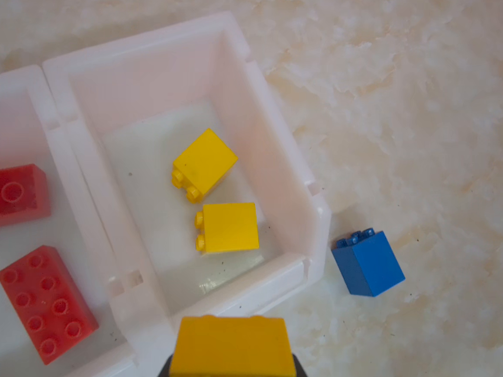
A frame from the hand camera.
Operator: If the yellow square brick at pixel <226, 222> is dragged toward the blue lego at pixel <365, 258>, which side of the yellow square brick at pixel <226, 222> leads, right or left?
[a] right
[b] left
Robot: a
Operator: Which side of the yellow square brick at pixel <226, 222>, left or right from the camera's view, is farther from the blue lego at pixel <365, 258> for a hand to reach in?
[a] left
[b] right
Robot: a
